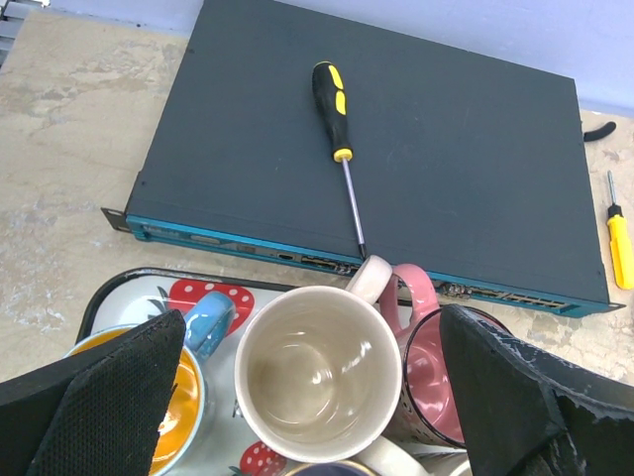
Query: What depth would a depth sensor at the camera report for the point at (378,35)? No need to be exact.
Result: 0.47 m
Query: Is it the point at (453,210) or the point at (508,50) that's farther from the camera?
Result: The point at (508,50)
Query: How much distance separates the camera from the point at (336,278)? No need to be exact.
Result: 0.40 m
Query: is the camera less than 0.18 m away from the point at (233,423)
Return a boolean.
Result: False
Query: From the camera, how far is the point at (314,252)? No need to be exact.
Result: 0.36 m
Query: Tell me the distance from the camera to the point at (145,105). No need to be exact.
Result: 0.44 m
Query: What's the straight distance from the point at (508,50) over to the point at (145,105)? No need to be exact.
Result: 0.43 m
